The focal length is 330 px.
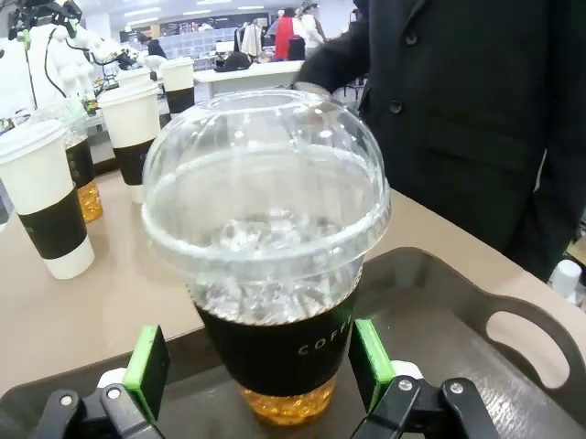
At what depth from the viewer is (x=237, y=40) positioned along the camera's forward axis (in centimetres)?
584.8

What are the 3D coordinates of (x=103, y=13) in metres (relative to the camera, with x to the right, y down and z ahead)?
(-3.533, -3.999, 4.482)

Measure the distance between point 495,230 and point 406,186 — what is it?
147mm

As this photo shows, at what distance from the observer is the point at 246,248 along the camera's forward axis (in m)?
0.091

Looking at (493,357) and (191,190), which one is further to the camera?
(493,357)

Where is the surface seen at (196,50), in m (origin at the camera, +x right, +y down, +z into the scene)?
(-1.858, -3.407, 5.539)

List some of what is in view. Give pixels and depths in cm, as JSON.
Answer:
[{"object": "dome cup", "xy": [265, 247], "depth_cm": 9.1}]

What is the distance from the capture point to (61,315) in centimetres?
26.6

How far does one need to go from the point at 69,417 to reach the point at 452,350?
0.241m

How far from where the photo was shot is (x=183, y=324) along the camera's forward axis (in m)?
0.261

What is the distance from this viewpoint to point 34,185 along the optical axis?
0.806 feet

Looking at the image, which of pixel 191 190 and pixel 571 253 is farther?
pixel 571 253

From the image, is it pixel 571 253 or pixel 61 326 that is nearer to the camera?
pixel 61 326

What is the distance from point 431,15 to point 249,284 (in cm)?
41.3

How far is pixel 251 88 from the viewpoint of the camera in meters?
1.946

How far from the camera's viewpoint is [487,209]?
393 millimetres

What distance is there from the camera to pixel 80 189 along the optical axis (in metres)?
0.385

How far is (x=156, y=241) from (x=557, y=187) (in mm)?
450
